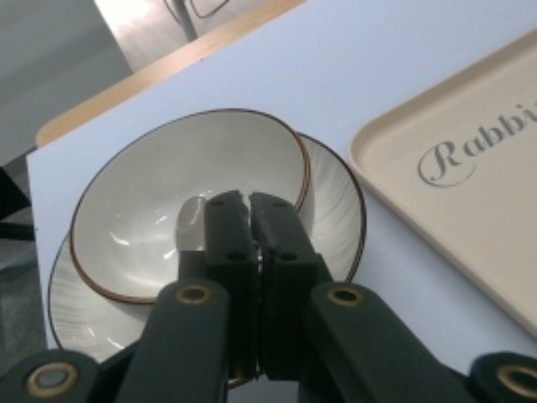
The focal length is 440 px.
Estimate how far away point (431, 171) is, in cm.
24.7
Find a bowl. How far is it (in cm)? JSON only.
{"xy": [229, 149], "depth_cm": 23.1}
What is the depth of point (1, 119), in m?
1.687
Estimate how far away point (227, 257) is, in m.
0.091
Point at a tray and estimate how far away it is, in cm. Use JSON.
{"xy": [501, 159], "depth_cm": 23.6}
